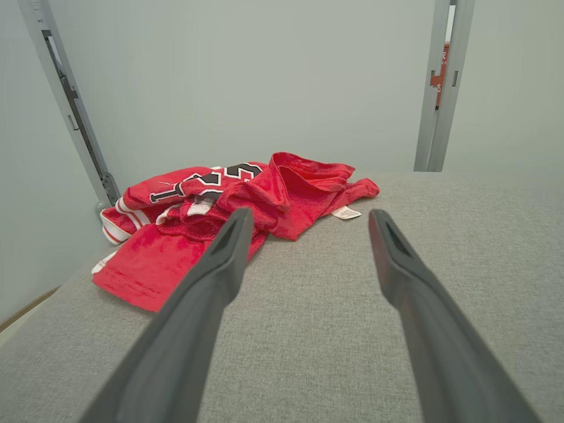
**Question:** Quick one: depth of the surface at 409,275? (Unit: centimeters)
**Answer:** 7.7

**Question:** Quick one: depth of the surface at 412,302? (Unit: centimeters)
**Answer:** 7.2

**Question:** Quick one: depth of the surface at 40,335? (Unit: centimeters)
**Answer:** 27.6

**Question:** Quick one: depth of the surface at 389,274? (Unit: centimeters)
**Answer:** 8.3

**Question:** Quick one: depth of the surface at 276,280? (Unit: centimeters)
**Answer:** 28.5

**Question:** Quick one: depth of the surface at 171,64? (Unit: centimeters)
**Answer:** 75.3

